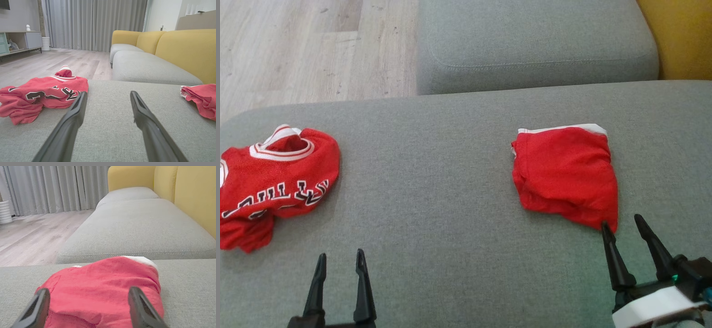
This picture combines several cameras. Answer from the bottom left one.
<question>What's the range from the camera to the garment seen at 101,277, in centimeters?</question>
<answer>about 28.2 cm</answer>
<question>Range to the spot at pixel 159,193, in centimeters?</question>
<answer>about 216.6 cm</answer>
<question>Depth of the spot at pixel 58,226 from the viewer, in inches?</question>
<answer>about 104.3 in</answer>
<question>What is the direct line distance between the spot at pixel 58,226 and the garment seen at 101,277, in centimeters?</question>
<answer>about 248.0 cm</answer>
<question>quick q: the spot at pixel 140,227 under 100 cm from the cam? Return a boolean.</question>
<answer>true</answer>
